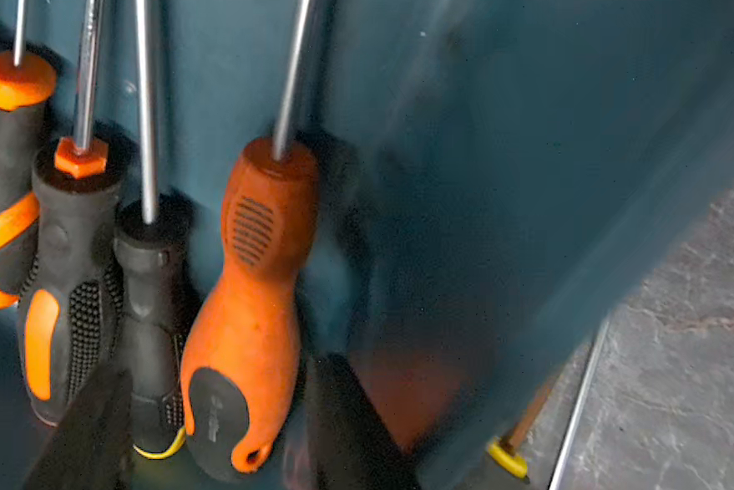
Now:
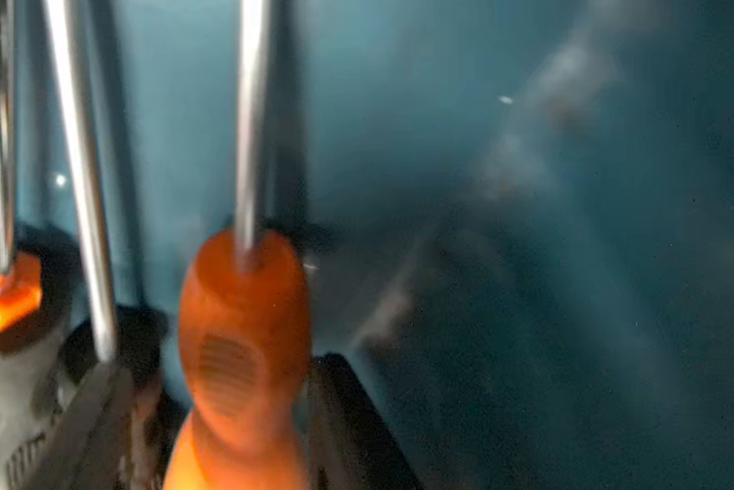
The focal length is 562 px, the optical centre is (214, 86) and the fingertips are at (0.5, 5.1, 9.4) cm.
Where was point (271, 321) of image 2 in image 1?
[290, 191]
